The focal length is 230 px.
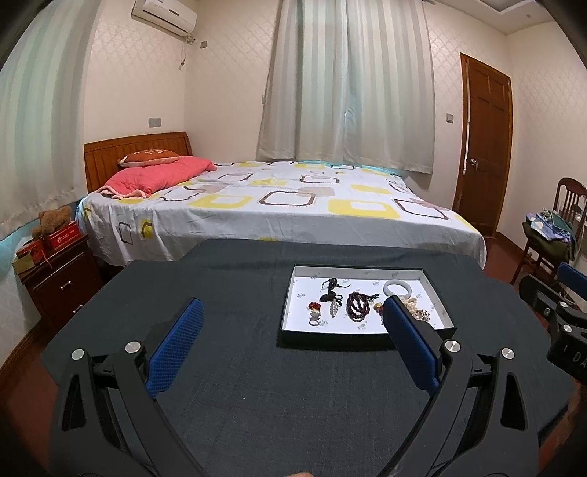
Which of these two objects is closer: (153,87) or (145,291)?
(145,291)

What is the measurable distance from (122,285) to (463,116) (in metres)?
2.750

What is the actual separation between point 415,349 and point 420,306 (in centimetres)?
42.0

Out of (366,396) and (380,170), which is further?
(380,170)

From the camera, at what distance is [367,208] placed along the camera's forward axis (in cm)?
78.3

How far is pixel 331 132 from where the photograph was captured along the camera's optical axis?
5.940 feet

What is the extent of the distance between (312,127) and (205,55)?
4.715ft

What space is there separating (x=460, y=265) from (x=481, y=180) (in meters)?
1.988

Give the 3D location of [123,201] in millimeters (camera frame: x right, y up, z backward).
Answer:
(-867, 182, -902)

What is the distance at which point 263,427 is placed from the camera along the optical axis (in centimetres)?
21.0

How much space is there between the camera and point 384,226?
69.1 centimetres

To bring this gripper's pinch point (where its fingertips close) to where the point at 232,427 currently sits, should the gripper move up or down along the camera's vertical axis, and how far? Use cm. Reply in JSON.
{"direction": "down", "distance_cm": 20.8}

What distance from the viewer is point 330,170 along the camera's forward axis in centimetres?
166.9

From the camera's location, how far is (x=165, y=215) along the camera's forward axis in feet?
2.646

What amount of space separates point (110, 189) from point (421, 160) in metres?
2.432

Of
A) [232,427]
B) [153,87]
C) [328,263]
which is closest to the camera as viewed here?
[232,427]

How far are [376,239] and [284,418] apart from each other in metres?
0.598

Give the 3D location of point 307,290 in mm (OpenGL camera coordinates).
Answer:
(31, -116, -479)

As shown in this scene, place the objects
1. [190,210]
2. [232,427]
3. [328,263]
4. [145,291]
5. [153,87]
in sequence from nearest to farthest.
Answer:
[232,427]
[145,291]
[328,263]
[190,210]
[153,87]

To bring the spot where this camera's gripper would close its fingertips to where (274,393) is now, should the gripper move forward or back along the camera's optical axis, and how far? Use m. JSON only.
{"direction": "forward", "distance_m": 0.129}

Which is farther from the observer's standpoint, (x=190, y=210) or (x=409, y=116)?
(x=409, y=116)

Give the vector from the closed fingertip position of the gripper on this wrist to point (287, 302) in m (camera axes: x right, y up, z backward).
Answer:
(-0.012, -0.089, -0.282)

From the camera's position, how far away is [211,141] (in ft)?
6.765

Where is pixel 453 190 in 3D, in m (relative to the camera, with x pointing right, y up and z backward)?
(1.667, 0.480, -1.895)

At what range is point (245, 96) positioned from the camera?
6.036 ft

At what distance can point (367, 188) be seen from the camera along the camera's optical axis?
44.18 inches

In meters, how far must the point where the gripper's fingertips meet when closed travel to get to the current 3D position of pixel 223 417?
0.238
